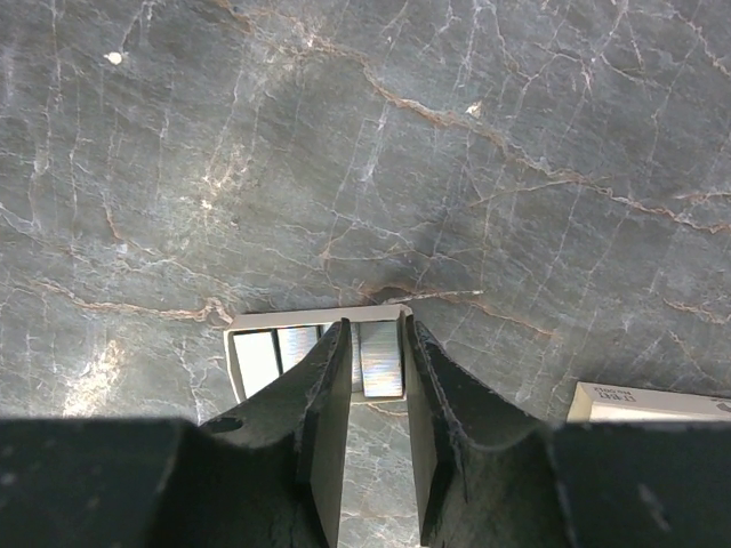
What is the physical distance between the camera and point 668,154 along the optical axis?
0.140 metres

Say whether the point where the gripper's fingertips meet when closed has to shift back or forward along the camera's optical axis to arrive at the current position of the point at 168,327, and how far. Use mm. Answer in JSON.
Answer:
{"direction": "forward", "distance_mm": 23}

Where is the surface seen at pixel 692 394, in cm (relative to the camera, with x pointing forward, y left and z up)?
(16.2, -11.1, -4.1)

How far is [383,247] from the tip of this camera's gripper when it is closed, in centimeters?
2.7

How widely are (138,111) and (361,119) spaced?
6.7 cm

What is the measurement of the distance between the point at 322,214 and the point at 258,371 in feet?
0.192

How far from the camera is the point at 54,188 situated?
160mm

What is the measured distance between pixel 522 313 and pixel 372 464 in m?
0.079

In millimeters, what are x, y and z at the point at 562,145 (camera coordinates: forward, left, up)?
(142, -58, 38)

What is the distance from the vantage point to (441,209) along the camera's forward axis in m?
0.151

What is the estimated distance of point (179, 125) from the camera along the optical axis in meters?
0.150

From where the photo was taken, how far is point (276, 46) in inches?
5.55

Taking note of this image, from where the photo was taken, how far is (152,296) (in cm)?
16.9

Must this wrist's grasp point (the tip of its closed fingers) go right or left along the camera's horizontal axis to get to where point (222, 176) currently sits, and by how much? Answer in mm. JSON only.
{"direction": "left", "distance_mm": 48}

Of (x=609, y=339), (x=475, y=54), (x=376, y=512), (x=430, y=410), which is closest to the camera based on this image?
(x=430, y=410)

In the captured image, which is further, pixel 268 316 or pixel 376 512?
pixel 376 512

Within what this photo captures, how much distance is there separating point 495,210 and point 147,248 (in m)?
0.112

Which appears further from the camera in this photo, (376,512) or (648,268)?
(376,512)

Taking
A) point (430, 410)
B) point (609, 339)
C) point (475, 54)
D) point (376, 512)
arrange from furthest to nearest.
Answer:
point (376, 512) → point (609, 339) → point (475, 54) → point (430, 410)

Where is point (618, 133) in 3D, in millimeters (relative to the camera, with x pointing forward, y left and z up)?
(140, -73, 41)

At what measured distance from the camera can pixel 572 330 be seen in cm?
15.9

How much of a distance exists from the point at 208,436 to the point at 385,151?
0.121 meters

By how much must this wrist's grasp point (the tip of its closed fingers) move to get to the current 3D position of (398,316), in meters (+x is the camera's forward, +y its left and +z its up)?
(0.009, -0.007, 0.004)

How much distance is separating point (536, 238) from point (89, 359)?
0.160m

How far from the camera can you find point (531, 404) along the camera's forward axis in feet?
0.555

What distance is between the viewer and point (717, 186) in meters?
0.141

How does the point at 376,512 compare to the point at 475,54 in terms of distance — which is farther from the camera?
the point at 376,512
